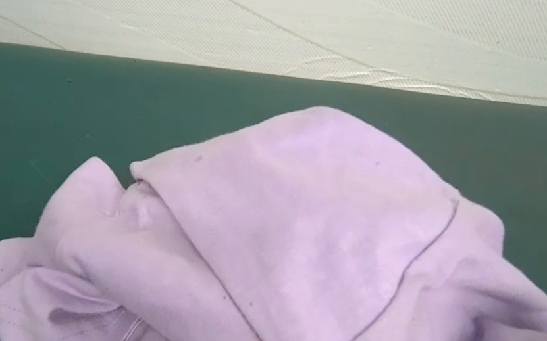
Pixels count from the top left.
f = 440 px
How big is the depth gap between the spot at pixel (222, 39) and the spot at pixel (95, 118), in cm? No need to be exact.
10 cm
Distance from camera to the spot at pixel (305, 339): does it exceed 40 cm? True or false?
False
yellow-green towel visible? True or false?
False
